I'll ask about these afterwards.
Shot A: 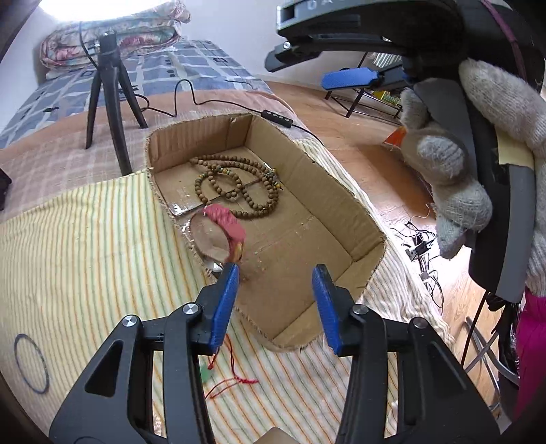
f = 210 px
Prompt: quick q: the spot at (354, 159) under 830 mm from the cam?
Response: Nope

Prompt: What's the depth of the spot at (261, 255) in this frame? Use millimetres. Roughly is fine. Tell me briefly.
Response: Approximately 221 mm.

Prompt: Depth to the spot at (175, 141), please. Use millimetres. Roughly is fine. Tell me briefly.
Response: Roughly 233 mm from the viewpoint.

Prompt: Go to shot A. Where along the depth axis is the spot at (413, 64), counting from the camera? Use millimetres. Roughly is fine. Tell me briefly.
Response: 90 mm, roughly.

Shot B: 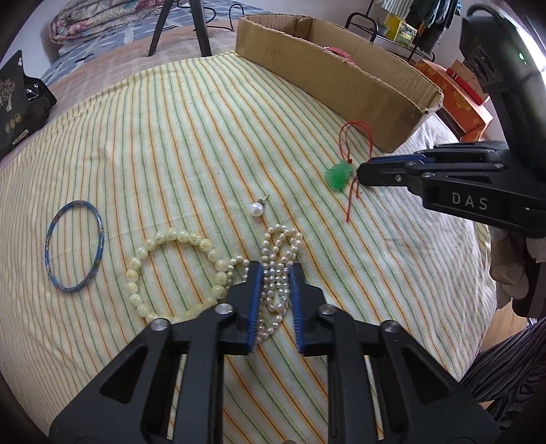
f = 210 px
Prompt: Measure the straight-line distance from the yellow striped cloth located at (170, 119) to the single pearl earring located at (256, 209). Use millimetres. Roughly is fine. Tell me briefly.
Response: Estimated: 118 mm.

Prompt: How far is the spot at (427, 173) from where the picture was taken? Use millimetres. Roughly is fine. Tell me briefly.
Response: I'd say 89 mm.

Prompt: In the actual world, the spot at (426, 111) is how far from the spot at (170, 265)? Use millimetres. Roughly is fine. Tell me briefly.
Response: Looks like 220 mm.

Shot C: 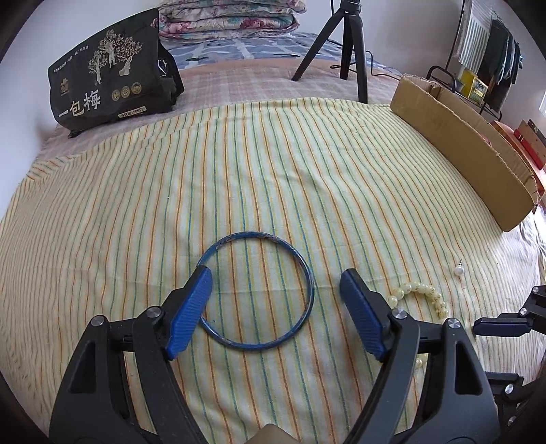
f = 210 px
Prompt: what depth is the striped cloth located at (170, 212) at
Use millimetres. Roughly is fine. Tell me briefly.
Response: Its depth is about 136 mm.

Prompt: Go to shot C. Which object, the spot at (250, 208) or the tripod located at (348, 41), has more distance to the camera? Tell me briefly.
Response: I think the tripod located at (348, 41).

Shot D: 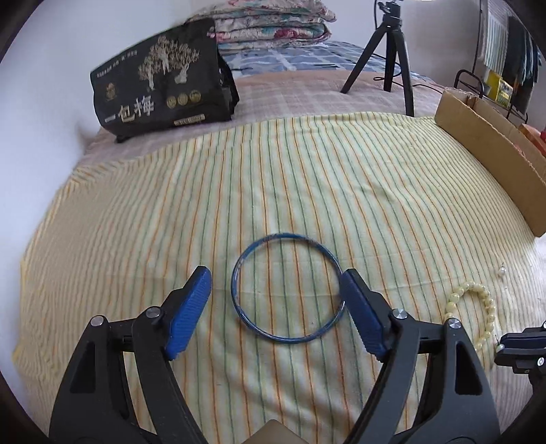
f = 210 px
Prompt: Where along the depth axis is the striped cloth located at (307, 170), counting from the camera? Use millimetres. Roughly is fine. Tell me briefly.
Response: It's about 180 mm away.

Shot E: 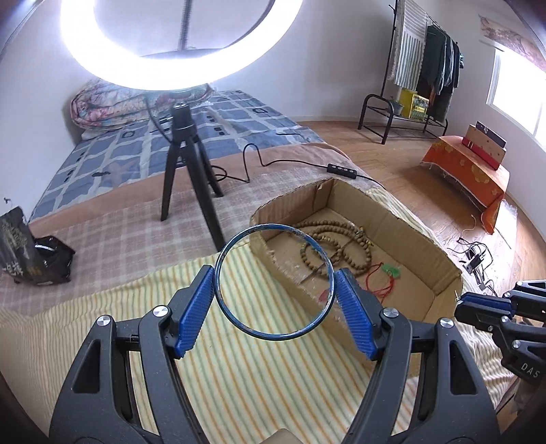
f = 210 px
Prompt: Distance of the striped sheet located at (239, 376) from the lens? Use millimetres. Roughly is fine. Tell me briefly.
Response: Estimated at 165 mm.

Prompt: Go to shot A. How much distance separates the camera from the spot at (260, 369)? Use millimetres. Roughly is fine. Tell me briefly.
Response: The depth is 155 mm.

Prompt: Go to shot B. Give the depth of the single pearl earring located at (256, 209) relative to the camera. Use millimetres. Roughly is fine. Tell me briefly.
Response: Depth: 130 mm.

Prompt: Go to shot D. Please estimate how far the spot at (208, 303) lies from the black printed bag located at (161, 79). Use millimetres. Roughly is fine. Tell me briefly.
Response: Roughly 275 mm in a straight line.

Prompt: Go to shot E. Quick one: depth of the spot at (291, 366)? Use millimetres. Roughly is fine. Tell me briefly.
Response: Estimated at 176 mm.

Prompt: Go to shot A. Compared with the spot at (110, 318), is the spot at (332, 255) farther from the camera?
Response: Yep

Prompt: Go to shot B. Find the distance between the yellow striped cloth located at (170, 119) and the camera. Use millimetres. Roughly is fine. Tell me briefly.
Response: The yellow striped cloth located at (170, 119) sits about 158 mm away.

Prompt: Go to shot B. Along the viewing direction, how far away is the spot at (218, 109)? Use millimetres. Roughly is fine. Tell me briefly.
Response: Approximately 170 mm.

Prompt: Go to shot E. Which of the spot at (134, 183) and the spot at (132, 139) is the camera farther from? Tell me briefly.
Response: The spot at (132, 139), it's more distant.

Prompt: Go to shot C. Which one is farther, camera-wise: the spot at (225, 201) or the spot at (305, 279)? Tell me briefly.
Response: The spot at (225, 201) lies farther out.

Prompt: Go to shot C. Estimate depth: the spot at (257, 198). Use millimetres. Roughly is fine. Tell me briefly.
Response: That's 147 mm.

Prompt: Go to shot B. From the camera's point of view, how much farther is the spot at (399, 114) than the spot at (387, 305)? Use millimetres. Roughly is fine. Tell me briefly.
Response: Just about 21 mm.

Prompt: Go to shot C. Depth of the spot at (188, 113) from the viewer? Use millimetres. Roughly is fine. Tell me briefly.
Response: The spot at (188, 113) sits about 210 mm away.

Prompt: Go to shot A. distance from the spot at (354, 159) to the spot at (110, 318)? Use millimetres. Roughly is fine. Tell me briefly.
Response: About 1246 mm apart.

